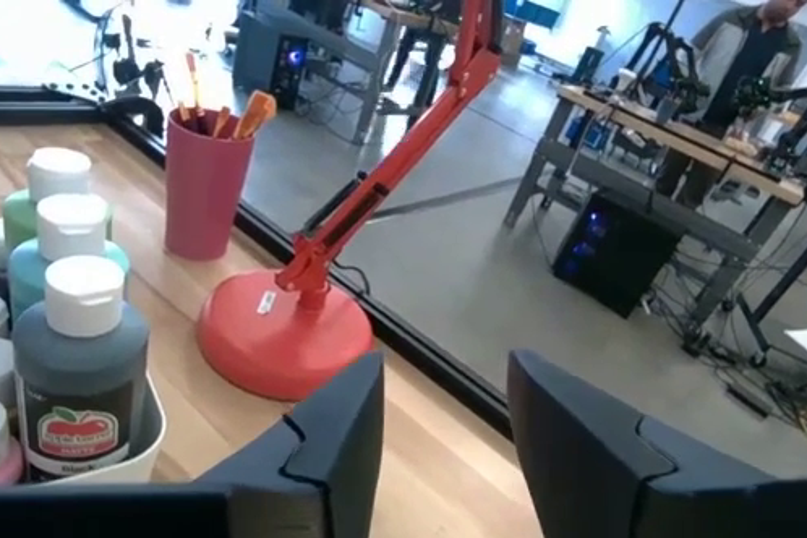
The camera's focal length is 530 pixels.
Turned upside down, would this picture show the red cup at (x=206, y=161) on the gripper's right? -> Yes
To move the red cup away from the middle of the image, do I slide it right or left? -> Left
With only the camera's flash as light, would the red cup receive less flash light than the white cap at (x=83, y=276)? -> Yes
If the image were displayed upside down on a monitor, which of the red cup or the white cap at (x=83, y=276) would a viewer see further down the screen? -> The red cup
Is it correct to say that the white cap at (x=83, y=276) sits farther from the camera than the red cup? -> No
